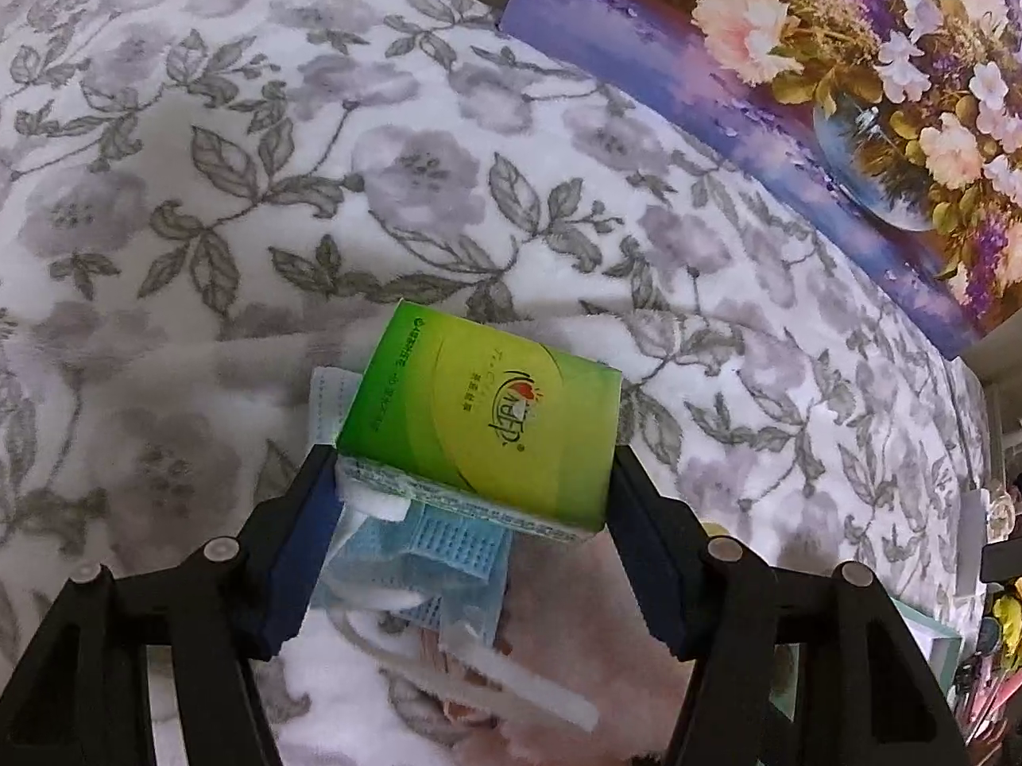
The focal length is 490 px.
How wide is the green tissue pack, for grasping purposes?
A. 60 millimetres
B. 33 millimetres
A. 60 millimetres
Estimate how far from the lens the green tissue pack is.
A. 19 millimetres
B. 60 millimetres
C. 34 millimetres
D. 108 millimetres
D. 108 millimetres
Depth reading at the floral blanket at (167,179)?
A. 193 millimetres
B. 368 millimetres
A. 193 millimetres
